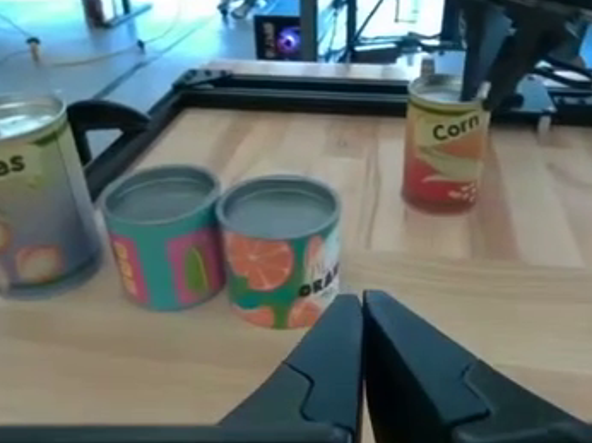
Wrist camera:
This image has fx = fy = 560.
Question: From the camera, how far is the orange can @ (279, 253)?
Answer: 26 centimeters

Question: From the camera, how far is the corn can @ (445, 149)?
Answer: 43 centimeters

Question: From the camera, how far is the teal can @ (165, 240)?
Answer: 28 centimeters

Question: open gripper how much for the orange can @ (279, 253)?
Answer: 6 centimeters

